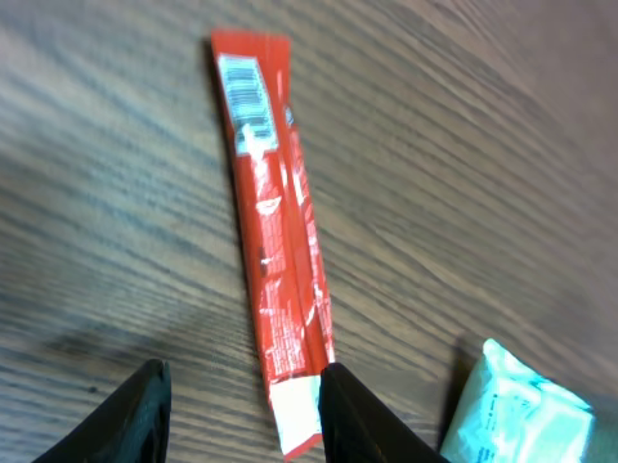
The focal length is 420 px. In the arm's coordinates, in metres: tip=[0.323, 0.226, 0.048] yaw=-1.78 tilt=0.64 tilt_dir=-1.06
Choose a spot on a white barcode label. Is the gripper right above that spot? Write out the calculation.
White barcode label: pixel (245, 95)
Where the gripper would land: (172, 328)
Error right in the image ≈ 0.021 m
Error up in the image ≈ 0.078 m
Image right, in the arm's axes = (cos(yaw), sin(yaw)) = (cos(-1.78), sin(-1.78)) = (-0.208, -0.978)
Image up, in the arm's axes = (-sin(yaw), cos(yaw)) = (0.978, -0.208)
Move = error right * image right + error up * image up = 0.021 * (-0.208, -0.978) + 0.078 * (0.978, -0.208) = (0.072, -0.037) m
Goal = tip + move = (0.323, 0.226) + (0.072, -0.037) = (0.395, 0.189) m
Length of the move = sqrt(0.072^2 + (-0.037)^2) = 0.081 m
Lined up (within 0.02 m)? 0.081 >= 0.02, so no
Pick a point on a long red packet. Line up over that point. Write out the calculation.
Long red packet: pixel (280, 233)
Where the gripper would land: (172, 328)
Error right in the image ≈ 0.035 m
Error up in the image ≈ 0.032 m
Image right, in the arm's axes = (cos(yaw), sin(yaw)) = (cos(-1.78), sin(-1.78)) = (-0.208, -0.978)
Image up, in the arm's axes = (-sin(yaw), cos(yaw)) = (0.978, -0.208)
Move = error right * image right + error up * image up = 0.035 * (-0.208, -0.978) + 0.032 * (0.978, -0.208) = (0.024, -0.041) m
Goal = tip + move = (0.323, 0.226) + (0.024, -0.041) = (0.347, 0.185) m
Length of the move = sqrt(0.024^2 + (-0.041)^2) = 0.048 m
Already lined up (within 0.02 m)? 0.048 >= 0.02, so no
